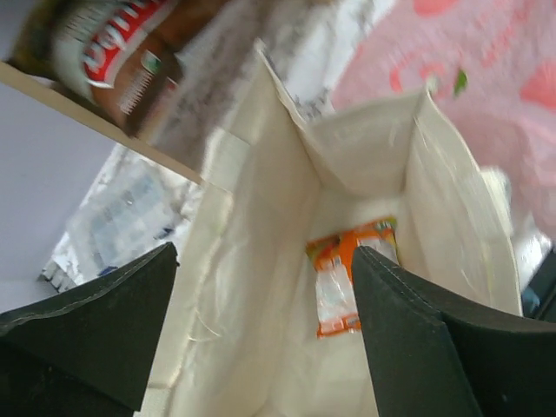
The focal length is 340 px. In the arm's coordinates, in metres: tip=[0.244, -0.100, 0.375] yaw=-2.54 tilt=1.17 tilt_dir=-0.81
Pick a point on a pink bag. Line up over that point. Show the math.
Pink bag: pixel (499, 41)
Spot straight below the gripper: (365, 289)
Error right in the image ~ 0.163 m
Error up in the image ~ 0.224 m
Image right, in the arm's axes = (cos(yaw), sin(yaw)) = (cos(-2.54), sin(-2.54)) = (-0.824, -0.566)
Image up, in the arm's axes = (-sin(yaw), cos(yaw)) = (0.566, -0.824)
Move = error right * image right + error up * image up = 0.163 * (-0.824, -0.566) + 0.224 * (0.566, -0.824) = (-0.008, -0.277) m
Target = tip + move = (0.244, -0.100) + (-0.008, -0.277) = (0.236, -0.377) m
Length of the move = sqrt((-0.008)**2 + (-0.277)**2) = 0.277 m
Already lined up (within 0.02 m)? 0.277 >= 0.02, so no
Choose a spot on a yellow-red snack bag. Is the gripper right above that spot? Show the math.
Yellow-red snack bag: pixel (331, 254)
Spot straight below the gripper: (365, 289)
Error right in the image ~ -0.036 m
Error up in the image ~ 0.045 m
Image right, in the arm's axes = (cos(yaw), sin(yaw)) = (cos(-2.54), sin(-2.54)) = (-0.824, -0.566)
Image up, in the arm's axes = (-sin(yaw), cos(yaw)) = (0.566, -0.824)
Move = error right * image right + error up * image up = -0.036 * (-0.824, -0.566) + 0.045 * (0.566, -0.824) = (0.055, -0.017) m
Target = tip + move = (0.244, -0.100) + (0.055, -0.017) = (0.299, -0.117) m
Length of the move = sqrt(0.055**2 + (-0.017)**2) = 0.058 m
Lined up (within 0.02 m)? 0.058 >= 0.02, so no
